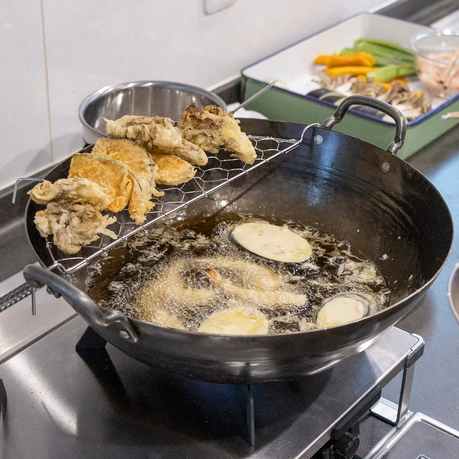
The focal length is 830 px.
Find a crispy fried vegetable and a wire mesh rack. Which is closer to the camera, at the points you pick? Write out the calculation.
Crispy fried vegetable: at (105, 176), depth ≈ 68.2 cm
Wire mesh rack: at (174, 199), depth ≈ 80.7 cm
Depths: 68.2 < 80.7
Closer to the camera: crispy fried vegetable
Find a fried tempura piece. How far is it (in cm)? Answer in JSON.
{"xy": [156, 137], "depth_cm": 70.7}
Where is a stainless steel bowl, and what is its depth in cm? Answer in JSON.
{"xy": [139, 103], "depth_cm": 90.8}
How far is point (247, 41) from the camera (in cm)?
109.2
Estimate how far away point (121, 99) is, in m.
0.890
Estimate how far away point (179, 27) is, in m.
0.964
